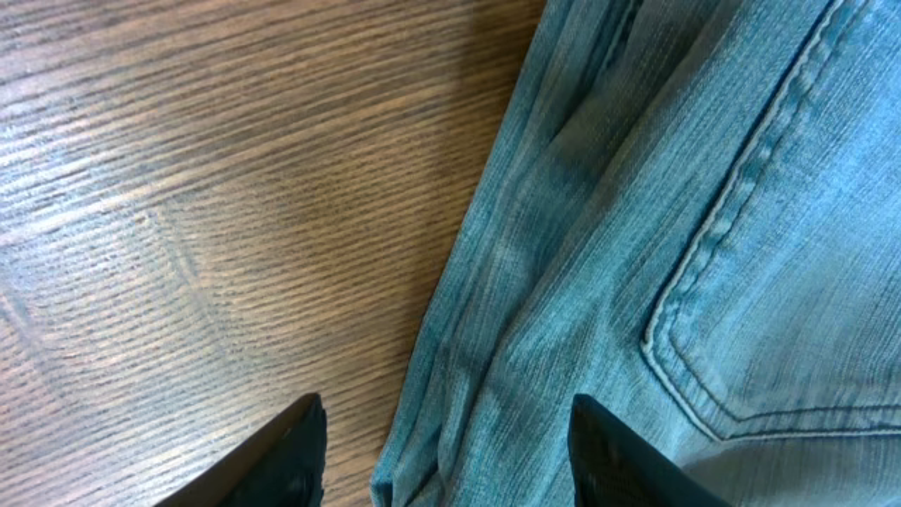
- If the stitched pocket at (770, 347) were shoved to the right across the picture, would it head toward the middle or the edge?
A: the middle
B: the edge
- B
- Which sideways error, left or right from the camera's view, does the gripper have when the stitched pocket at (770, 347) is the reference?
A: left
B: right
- A
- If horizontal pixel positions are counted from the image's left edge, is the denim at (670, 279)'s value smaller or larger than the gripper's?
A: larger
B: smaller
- A
